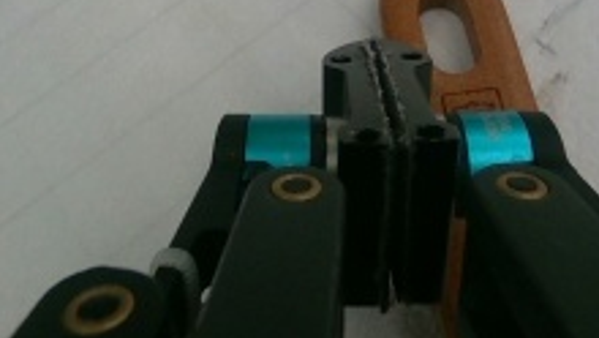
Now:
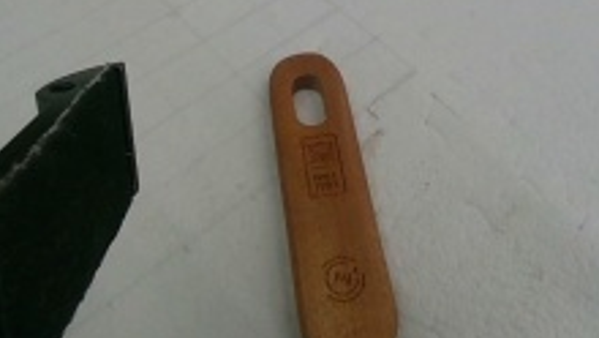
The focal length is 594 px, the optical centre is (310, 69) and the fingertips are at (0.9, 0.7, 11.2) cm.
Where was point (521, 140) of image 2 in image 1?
out of view
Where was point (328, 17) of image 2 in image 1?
out of view
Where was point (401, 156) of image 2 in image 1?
out of view
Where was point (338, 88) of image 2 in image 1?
[494, 7]
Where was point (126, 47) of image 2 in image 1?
out of view
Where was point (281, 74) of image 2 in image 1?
out of view
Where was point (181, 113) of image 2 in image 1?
[245, 51]
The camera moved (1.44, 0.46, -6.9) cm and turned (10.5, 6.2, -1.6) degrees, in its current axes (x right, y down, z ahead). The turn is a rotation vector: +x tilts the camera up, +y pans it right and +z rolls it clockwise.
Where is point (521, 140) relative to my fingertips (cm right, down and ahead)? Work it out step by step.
Same point in image 1: out of view, so can't triangulate
Depth ≈ 18.7 cm
Right of the camera = (x − centre x) × depth ÷ focal length = (521 − 310) × 18.7 ÷ 594 = 6.6 cm
Down from the camera = (y − centre y) × depth ÷ focal length = (140 − 69) × 18.7 ÷ 594 = 2.2 cm
Offset = (right, down, depth) − fingertips = (6.6, 2.2, 18.7) − (0.9, 0.7, 11.2) = (5.7, 1.5, 7.5) cm
Would the fingertips close on that exact spot? no
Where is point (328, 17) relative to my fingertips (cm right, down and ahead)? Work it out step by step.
Same point in image 1: out of view, so can't triangulate
Depth ≈ 22.0 cm
Right of the camera = (x − centre x) × depth ÷ focal length = (328 − 310) × 22.0 ÷ 594 = 0.7 cm
Down from the camera = (y − centre y) × depth ÷ focal length = (17 − 69) × 22.0 ÷ 594 = -1.9 cm
Offset = (right, down, depth) − fingertips = (0.7, -1.9, 22.0) − (0.9, 0.7, 11.2) = (-0.2, -2.6, 10.8) cm
Would the fingertips close on that exact spot? no
